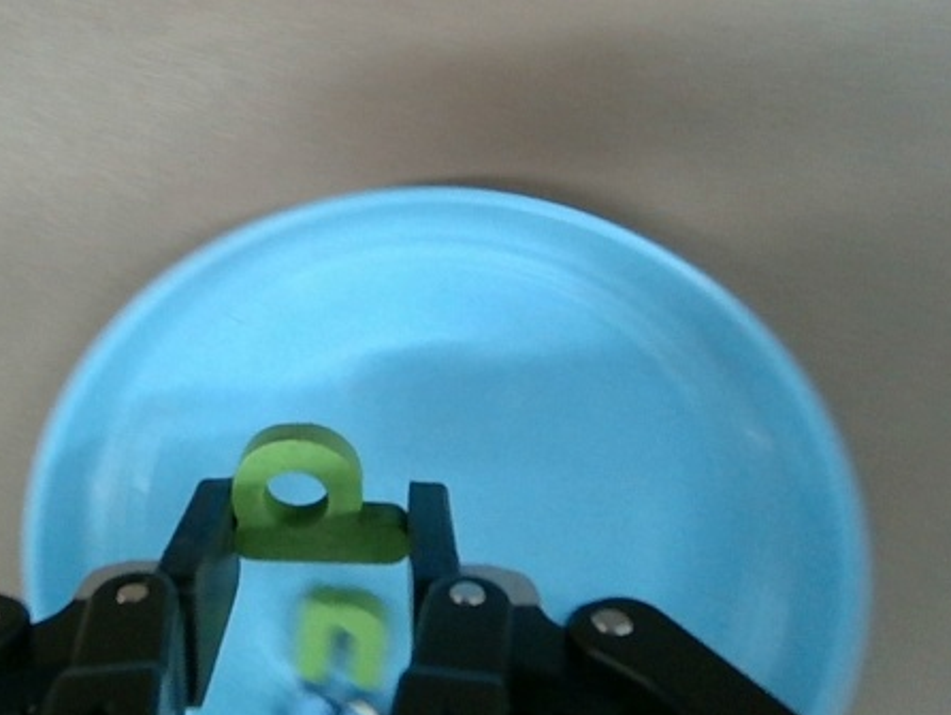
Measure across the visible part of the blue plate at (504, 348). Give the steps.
Actual size ~ 18.0 cm
Opposite edges: (73, 375), (856, 489)
Apparent size = sqrt((856 - 73)**2 + (489 - 375)**2) = 791 px
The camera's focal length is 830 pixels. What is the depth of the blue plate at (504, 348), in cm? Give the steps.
Distance = focal length * actual size / apparent size = 830 * 18.0 / 791 = 18.9 cm
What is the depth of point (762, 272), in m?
0.208
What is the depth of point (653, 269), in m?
0.184
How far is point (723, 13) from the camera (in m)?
0.198
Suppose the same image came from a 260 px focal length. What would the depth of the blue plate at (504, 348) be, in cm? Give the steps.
Distance = focal length * actual size / apparent size = 260 * 18.0 / 791 = 5.9 cm
